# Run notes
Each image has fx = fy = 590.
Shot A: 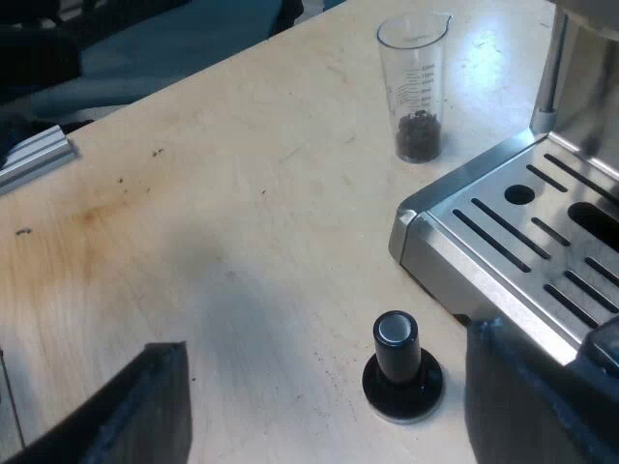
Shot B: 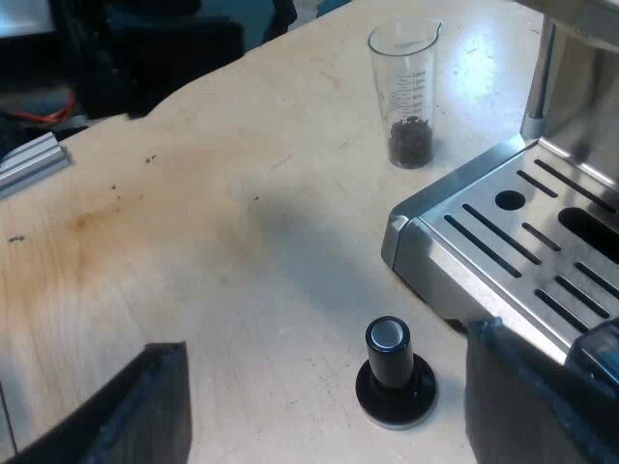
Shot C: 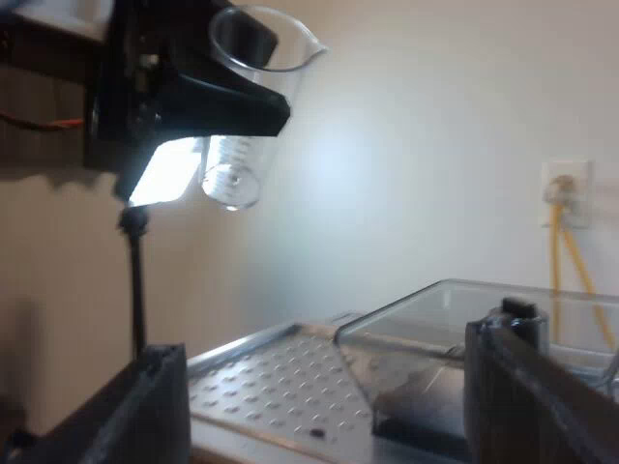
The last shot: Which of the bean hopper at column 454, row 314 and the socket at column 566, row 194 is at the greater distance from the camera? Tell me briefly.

Farther: the socket

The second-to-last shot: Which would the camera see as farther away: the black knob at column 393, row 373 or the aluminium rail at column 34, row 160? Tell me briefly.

The aluminium rail sits farther back.

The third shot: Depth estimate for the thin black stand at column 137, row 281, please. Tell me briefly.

Estimated at 42.6 inches.

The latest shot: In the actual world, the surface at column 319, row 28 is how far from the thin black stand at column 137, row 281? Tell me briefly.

28.0 inches

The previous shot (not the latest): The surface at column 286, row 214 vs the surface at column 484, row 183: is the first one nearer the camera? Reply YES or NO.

NO

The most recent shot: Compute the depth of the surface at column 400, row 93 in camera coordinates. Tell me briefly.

About 50.1 inches.

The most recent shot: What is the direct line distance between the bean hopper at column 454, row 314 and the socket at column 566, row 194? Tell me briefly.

About 30.0 inches.

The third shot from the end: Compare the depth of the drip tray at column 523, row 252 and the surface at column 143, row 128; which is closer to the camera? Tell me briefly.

The drip tray at column 523, row 252.

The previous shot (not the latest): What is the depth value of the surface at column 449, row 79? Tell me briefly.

23.2 inches or so.

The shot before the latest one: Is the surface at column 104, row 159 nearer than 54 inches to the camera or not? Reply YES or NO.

YES

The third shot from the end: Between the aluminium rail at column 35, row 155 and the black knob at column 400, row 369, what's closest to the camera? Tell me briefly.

The black knob is nearer the lens.

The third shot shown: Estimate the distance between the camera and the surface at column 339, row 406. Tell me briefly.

Roughly 14.3 inches.

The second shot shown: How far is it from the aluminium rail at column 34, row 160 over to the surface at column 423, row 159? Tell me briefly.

roughly 15.2 inches

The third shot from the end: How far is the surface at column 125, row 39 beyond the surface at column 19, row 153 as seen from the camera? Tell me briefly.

By about 30.3 inches.

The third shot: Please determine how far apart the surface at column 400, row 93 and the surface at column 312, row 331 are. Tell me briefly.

Just about 34.3 inches.

